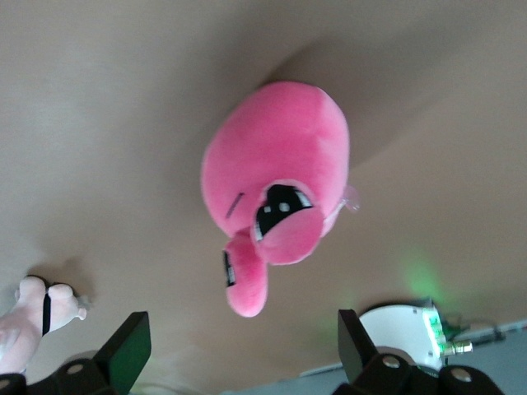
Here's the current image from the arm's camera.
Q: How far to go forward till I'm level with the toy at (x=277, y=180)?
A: 3.5in
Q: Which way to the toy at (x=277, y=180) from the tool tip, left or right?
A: right
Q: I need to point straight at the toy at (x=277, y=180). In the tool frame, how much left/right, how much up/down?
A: right 0.8in and up 2.5in
